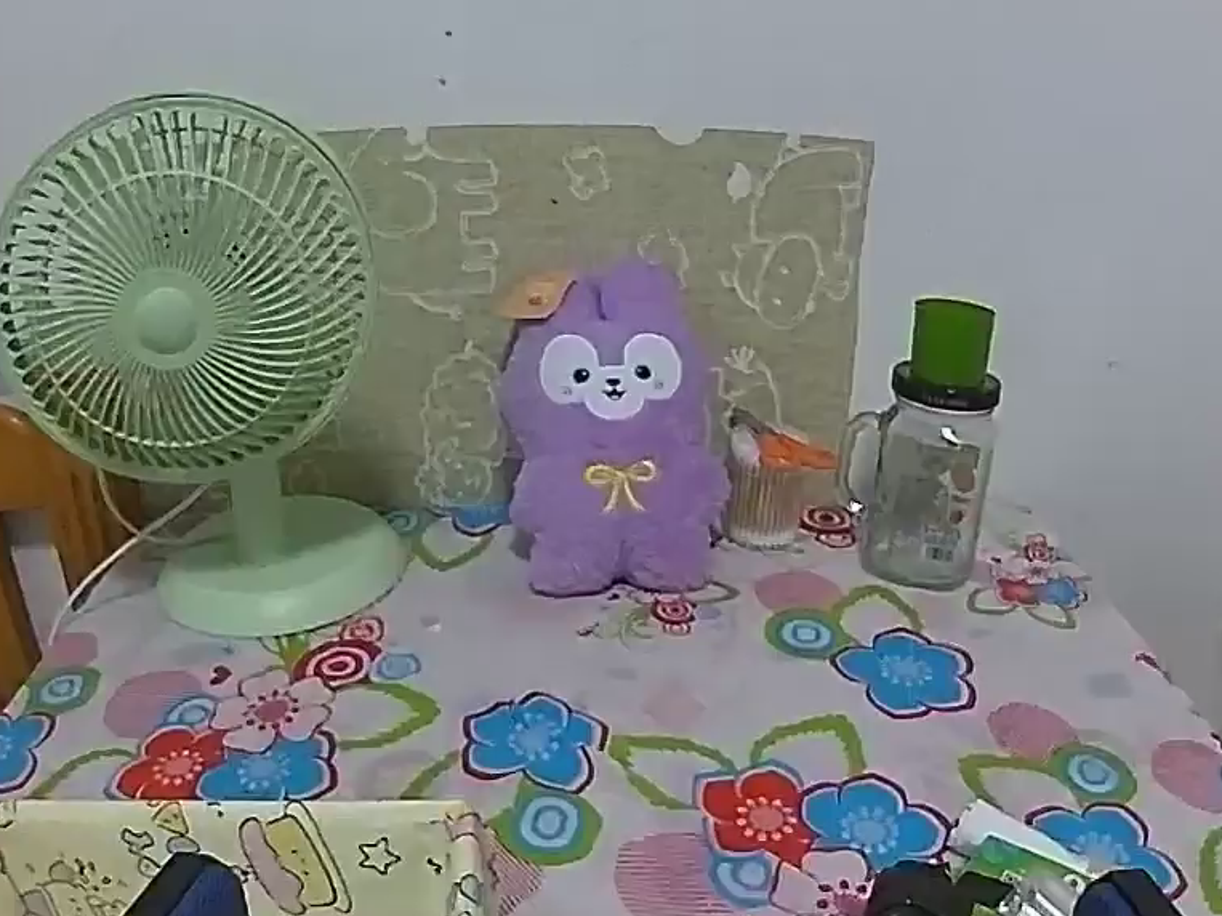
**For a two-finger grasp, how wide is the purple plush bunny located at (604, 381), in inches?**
About 4.9 in across.

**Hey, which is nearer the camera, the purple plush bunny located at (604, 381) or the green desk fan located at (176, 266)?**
That would be the green desk fan.

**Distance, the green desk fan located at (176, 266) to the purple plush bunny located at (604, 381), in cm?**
Around 28.0 cm, point to point.

